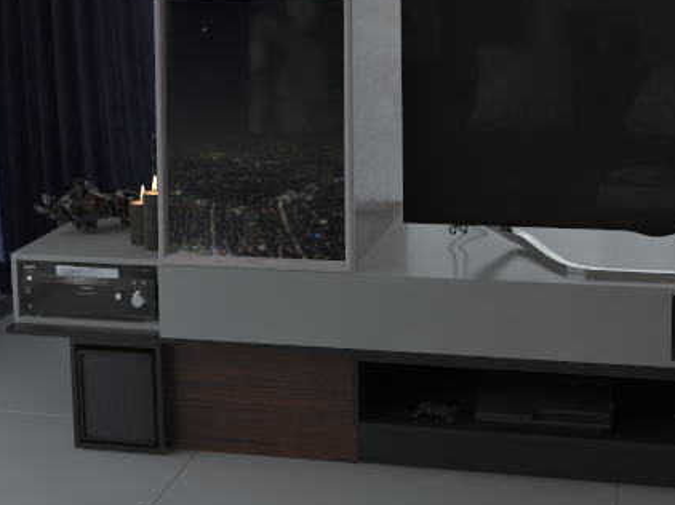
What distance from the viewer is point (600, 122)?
11.3 ft

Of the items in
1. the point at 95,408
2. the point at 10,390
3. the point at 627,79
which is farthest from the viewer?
the point at 10,390

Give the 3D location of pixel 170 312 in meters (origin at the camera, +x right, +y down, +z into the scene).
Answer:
(-0.42, 0.15, 3.58)

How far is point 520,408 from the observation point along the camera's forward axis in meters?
3.46

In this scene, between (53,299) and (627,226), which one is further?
(53,299)

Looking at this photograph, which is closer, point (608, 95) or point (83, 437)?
point (608, 95)

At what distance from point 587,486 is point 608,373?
300mm

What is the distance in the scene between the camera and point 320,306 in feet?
11.4

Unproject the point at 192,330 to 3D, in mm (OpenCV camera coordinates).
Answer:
(-366, 193, 3574)

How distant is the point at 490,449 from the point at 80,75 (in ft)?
7.36

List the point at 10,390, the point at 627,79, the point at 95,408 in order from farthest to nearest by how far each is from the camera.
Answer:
the point at 10,390 > the point at 95,408 > the point at 627,79

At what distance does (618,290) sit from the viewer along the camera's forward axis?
10.9 feet

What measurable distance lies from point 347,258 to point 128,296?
612 mm

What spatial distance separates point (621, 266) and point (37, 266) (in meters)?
1.49

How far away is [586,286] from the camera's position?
3.33 metres

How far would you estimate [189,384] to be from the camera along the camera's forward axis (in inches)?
145

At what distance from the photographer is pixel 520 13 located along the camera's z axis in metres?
3.42

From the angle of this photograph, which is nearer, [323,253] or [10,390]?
[323,253]

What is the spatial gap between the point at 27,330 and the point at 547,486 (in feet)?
4.49

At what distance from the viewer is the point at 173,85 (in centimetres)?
347

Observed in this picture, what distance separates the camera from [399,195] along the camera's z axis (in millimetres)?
4087

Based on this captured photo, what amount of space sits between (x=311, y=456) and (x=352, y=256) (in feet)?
1.82

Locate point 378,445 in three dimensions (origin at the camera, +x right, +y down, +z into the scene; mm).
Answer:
(99, 476, 3598)
